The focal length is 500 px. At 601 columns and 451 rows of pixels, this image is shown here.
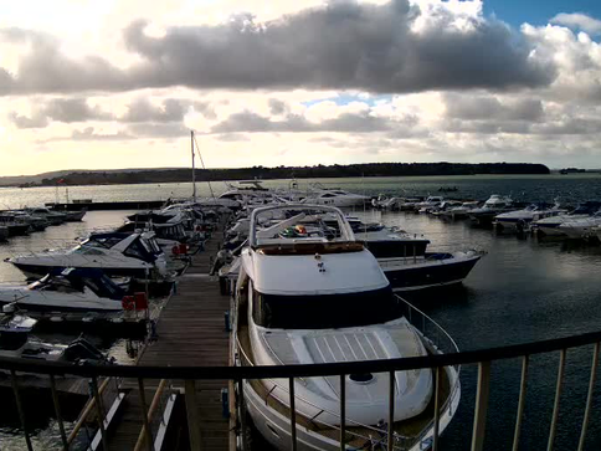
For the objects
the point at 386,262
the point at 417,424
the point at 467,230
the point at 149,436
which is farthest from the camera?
the point at 467,230

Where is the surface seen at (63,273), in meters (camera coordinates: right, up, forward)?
(-10.10, -2.07, 21.71)

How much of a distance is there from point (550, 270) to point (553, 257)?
194 inches

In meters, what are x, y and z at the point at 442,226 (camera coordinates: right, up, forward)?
(15.83, -0.14, 54.70)

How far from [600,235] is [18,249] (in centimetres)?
5019

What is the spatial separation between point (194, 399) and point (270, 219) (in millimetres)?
33194

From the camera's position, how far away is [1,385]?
14.2m

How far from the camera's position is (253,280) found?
10.4m

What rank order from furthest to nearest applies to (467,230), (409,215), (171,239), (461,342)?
1. (409,215)
2. (467,230)
3. (171,239)
4. (461,342)

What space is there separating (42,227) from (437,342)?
55.2m

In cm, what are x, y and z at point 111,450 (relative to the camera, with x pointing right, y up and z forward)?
(-347, -413, 929)

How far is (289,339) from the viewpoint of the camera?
30.1 feet

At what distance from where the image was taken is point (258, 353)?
9180mm

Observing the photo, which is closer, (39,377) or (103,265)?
(39,377)

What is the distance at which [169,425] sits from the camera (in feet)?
32.9

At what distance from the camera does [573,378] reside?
14.1 meters

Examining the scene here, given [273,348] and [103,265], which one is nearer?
[273,348]

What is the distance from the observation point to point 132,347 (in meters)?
17.9

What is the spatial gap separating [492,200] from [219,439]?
57.4 meters

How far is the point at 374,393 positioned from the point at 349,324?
2160 millimetres

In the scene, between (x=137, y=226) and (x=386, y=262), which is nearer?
(x=386, y=262)

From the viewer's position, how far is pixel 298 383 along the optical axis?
7906 millimetres

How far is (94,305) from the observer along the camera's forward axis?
20791mm
